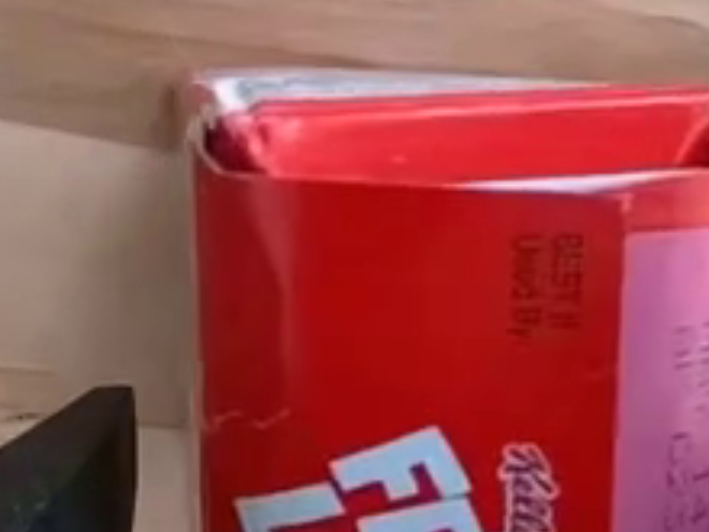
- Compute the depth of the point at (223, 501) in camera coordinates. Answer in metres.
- 0.075 metres
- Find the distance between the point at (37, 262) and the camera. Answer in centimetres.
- 17.6 centimetres
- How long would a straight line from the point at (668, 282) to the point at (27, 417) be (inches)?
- 5.4 inches
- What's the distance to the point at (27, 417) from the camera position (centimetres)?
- 18.1 centimetres
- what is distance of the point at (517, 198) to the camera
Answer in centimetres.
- 6.9 centimetres
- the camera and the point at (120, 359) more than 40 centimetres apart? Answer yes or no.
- No
